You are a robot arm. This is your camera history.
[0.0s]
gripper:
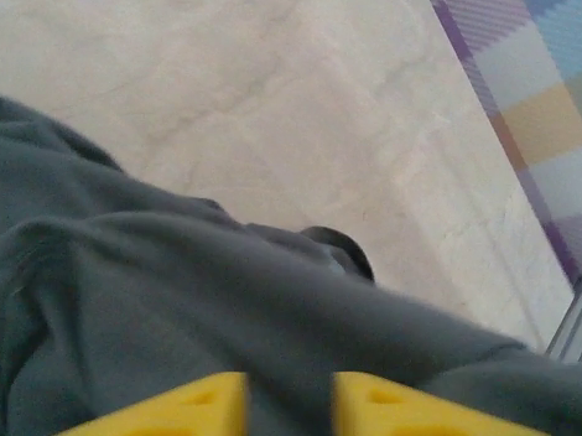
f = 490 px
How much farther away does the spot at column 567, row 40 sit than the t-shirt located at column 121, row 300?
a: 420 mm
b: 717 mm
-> a
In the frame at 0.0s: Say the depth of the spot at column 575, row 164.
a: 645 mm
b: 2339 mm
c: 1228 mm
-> a
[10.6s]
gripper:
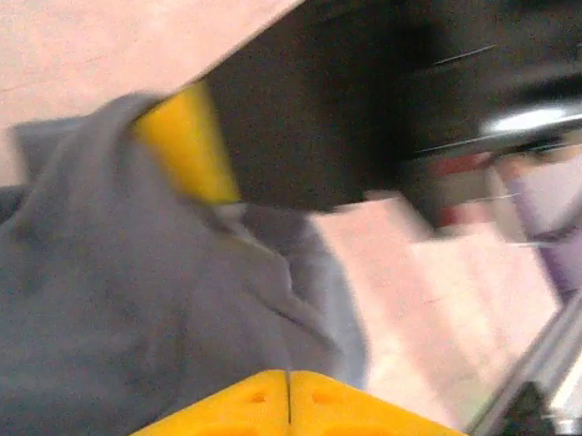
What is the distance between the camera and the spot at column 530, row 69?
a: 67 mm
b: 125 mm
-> b
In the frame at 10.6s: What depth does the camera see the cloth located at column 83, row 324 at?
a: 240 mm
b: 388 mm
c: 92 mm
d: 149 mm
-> a
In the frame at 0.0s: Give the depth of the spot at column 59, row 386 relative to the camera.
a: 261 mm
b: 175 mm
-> b
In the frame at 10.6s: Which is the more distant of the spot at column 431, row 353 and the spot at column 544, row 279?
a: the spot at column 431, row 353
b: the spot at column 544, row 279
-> b
